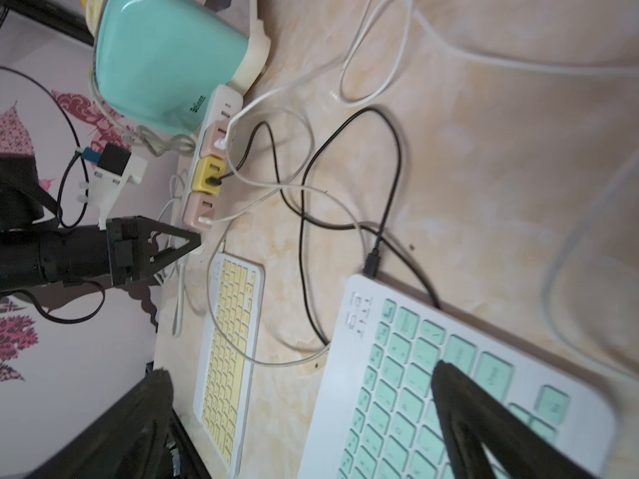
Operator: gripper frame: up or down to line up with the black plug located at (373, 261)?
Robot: down
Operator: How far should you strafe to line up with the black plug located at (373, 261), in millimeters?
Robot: 56 millimeters to the right
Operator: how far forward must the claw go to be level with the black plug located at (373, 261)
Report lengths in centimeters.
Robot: 11.5 centimeters
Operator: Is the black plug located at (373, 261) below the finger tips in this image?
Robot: no
